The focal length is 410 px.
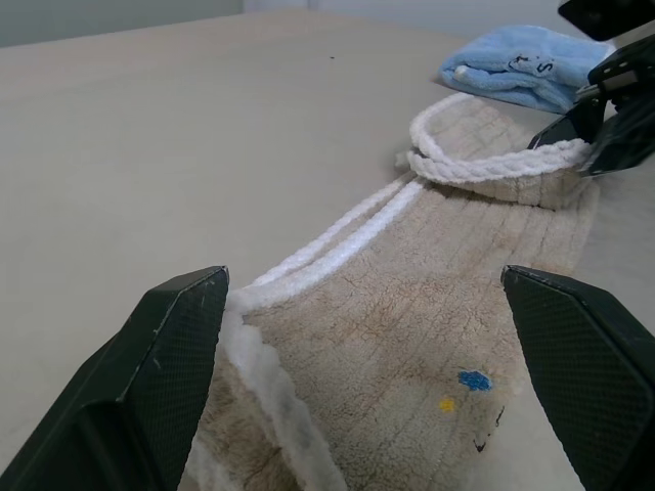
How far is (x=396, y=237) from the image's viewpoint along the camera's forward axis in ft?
0.70

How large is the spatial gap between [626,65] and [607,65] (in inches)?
0.60

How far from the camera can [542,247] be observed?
8.46 inches

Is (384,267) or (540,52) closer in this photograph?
(384,267)

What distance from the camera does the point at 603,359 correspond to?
6.5cm

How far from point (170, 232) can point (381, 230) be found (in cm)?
11.2

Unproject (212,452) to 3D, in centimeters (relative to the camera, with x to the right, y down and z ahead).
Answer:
(-3.0, 5.3, 10.3)

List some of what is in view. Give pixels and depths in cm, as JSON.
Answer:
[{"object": "towel", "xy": [430, 339], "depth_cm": 15.5}]

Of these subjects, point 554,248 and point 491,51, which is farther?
point 491,51

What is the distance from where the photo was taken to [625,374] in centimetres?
6.0

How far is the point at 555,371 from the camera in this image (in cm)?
8.0

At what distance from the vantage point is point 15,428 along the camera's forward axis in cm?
12.9

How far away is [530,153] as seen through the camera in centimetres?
23.2

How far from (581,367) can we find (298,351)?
0.10 m

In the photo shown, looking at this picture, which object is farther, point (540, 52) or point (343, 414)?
point (540, 52)

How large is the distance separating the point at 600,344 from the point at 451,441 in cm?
7.5

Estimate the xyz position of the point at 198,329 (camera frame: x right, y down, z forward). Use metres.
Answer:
(-0.026, 0.017, 0.081)

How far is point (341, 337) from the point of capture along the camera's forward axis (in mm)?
155
